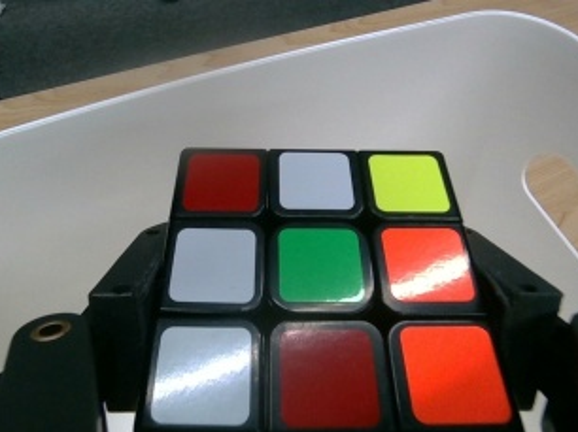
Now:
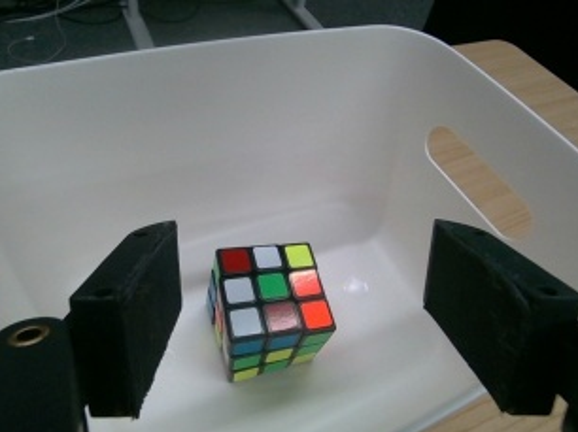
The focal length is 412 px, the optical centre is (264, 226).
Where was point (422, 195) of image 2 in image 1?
[508, 233]
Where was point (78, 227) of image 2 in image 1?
[69, 295]
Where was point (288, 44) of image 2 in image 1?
[338, 56]
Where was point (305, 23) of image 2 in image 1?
out of view
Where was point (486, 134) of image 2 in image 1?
out of view
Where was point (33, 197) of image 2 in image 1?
[1, 284]
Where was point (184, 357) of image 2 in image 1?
out of view
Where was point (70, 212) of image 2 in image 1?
[56, 284]
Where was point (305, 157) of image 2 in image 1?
hidden
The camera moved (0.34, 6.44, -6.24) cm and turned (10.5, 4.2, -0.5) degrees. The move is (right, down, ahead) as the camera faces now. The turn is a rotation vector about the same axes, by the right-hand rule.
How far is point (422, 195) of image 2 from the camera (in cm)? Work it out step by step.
Match in image 1: (508, 233)
Lens distortion: small
Without the rotation = (508, 233) rotated by (-10.5, -4.2, 0.5) degrees = (473, 310)
Parallax in y = 310 - 195 = 115 px
Pixels from centre = 310 - 226 = 84 px
Depth = (focal length · move down - pixels from centre · move ahead) / parallax = (412 · 6.44 - 84 · (-6.24)) / 115 = (2653.28 - (-524.16)) / 115 = 3177.44 / 115 = 27.6 cm
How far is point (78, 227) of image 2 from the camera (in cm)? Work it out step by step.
Match in image 1: (69, 295)
Lens distortion: small
Without the rotation = (69, 295) rotated by (-10.5, -4.2, 0.5) degrees = (18, 379)
Parallax in y = 379 - 227 = 152 px
Pixels from centre = 379 - 226 = 153 px
Depth = (focal length · move down - pixels from centre · move ahead) / parallax = (412 · 6.44 - 153 · (-6.24)) / 152 = (2653.28 - (-954.72)) / 152 = 3608 / 152 = 23.7 cm
